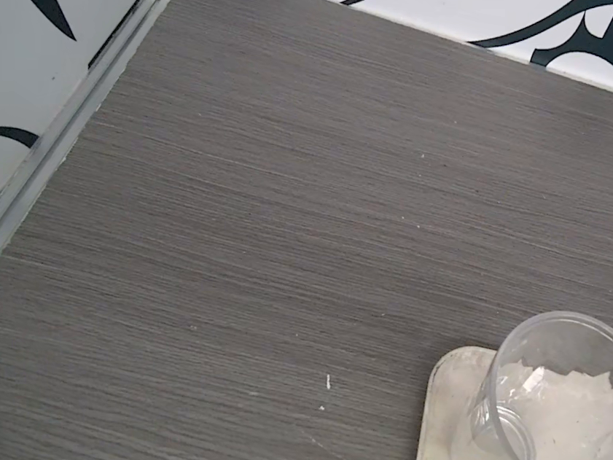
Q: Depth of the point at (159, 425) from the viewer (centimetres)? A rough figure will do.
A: About 33 cm
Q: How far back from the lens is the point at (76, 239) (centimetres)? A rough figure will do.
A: About 40 cm
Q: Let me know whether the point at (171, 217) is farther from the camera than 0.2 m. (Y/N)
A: Y
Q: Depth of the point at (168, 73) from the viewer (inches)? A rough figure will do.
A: About 19 in
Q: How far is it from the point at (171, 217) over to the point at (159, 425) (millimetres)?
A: About 148 mm
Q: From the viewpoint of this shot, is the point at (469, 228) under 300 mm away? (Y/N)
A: N
